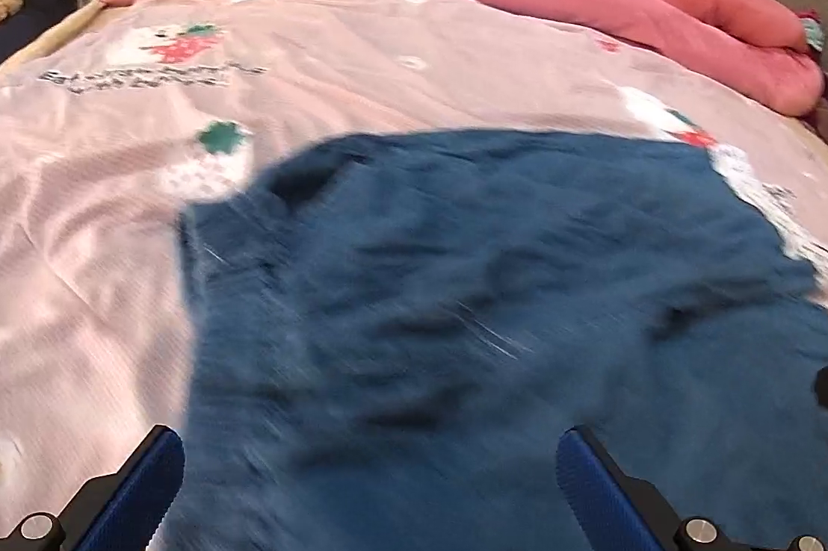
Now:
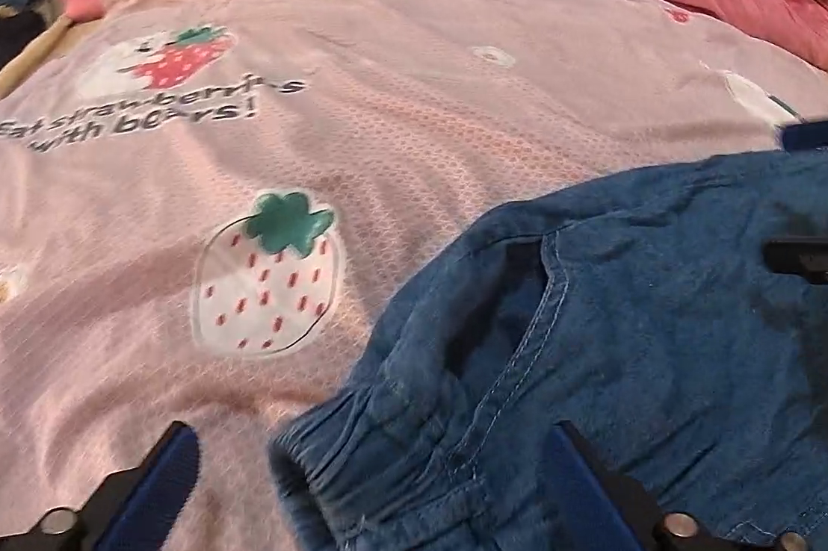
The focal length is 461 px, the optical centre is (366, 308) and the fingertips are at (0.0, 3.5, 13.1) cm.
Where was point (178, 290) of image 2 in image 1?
[153, 168]
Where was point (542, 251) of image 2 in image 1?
[365, 161]
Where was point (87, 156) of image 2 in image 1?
[110, 98]
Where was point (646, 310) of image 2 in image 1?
[425, 194]
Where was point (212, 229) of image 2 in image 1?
[181, 137]
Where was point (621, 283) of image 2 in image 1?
[413, 180]
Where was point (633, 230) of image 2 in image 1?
[442, 157]
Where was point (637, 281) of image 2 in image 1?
[427, 181]
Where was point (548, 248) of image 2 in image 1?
[370, 160]
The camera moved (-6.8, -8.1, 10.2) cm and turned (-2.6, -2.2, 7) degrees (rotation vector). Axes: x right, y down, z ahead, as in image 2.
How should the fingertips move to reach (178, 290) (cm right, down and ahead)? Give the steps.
Same point in image 1: (153, 168)
Lens distortion: too large to triangulate
Estimated depth ≈ 16.9 cm
Right of the camera ≈ -7.3 cm
Down from the camera ≈ -0.7 cm
Offset = (right, down, depth) - fingertips = (-7.3, -0.7, 16.9) - (0.0, 3.5, 13.1) = (-7.3, -4.2, 3.8) cm
Between the fingers? no
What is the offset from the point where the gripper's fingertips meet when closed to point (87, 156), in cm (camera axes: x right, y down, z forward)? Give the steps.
Same point in image 1: (110, 98)
Lens distortion: too large to triangulate
Estimated depth ≈ 23.4 cm
Right of the camera ≈ -17.1 cm
Down from the camera ≈ -9.3 cm
Offset = (right, down, depth) - fingertips = (-17.1, -9.3, 23.4) - (0.0, 3.5, 13.1) = (-17.1, -12.8, 10.3) cm
Between the fingers? no
